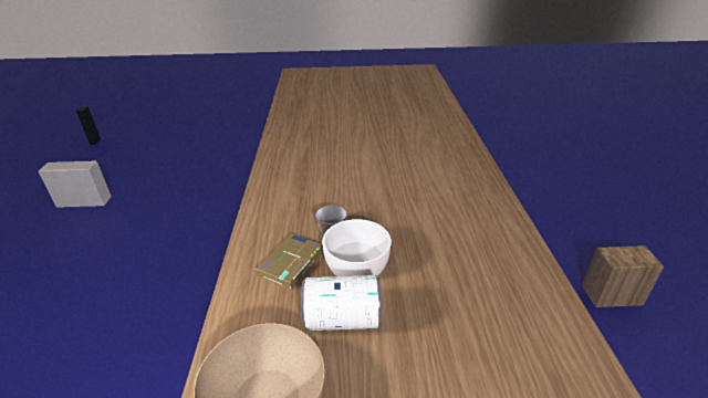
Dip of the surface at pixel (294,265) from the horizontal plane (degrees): 1 deg
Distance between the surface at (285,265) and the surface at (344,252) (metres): 0.105 m
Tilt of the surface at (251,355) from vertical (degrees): 46 deg
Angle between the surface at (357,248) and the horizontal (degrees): 1 deg
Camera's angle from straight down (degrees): 55 deg
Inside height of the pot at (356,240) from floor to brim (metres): 0.044 m
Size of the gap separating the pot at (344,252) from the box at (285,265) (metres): 0.013 m
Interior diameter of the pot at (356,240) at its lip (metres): 0.106 m
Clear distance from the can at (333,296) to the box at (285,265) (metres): 0.043 m
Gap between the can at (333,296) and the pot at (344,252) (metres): 0.028 m
